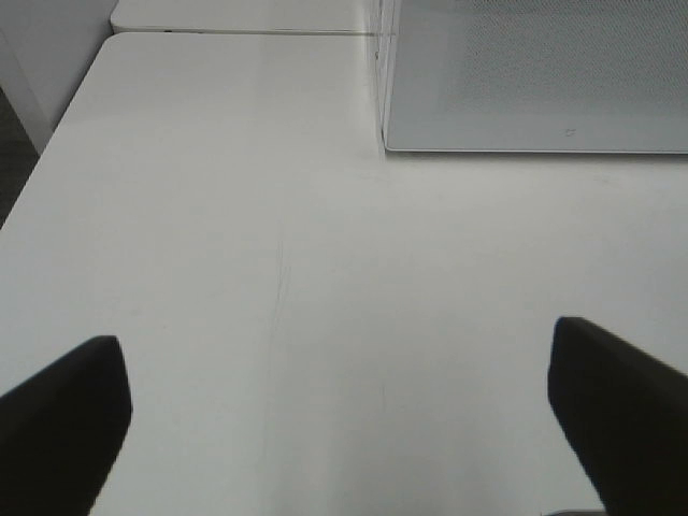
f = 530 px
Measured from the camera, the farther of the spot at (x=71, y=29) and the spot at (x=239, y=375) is the spot at (x=71, y=29).
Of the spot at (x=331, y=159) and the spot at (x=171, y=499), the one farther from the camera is the spot at (x=331, y=159).
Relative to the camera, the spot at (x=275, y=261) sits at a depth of 45.2 centimetres.
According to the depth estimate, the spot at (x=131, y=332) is 40.3 centimetres from the camera.
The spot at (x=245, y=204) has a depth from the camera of 49.9 centimetres.
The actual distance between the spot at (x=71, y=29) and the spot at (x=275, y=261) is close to 41.2 centimetres.
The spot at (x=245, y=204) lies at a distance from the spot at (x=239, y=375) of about 17.6 centimetres.
